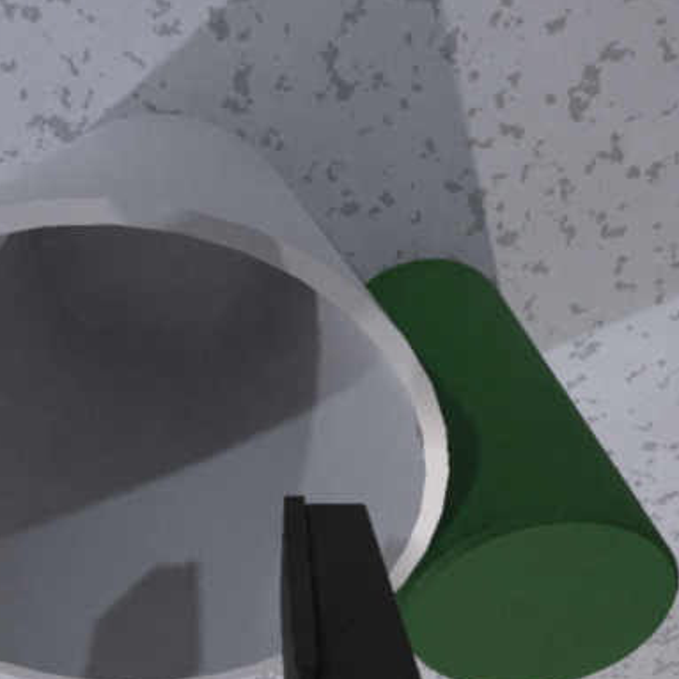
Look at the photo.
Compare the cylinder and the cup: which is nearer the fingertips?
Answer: the cylinder
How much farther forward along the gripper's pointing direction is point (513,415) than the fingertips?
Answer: 0.036 metres
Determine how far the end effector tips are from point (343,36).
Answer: 0.110 metres
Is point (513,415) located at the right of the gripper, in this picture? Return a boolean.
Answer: true
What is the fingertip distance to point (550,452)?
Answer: 0.071 metres
